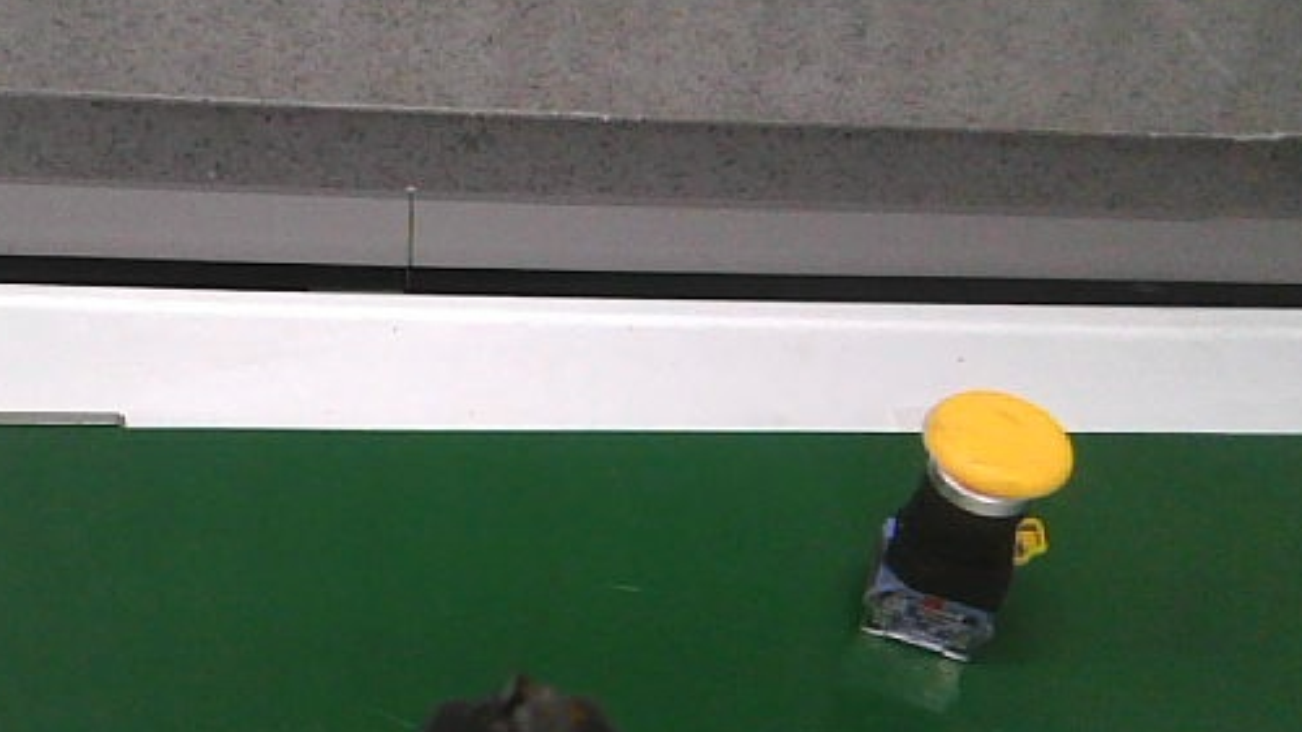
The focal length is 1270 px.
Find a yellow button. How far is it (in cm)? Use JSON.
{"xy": [996, 444], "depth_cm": 35.1}
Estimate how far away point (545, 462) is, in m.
0.421
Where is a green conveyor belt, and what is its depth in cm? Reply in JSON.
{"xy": [76, 629], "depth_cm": 36.1}
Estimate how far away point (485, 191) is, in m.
0.553
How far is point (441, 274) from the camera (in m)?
0.596
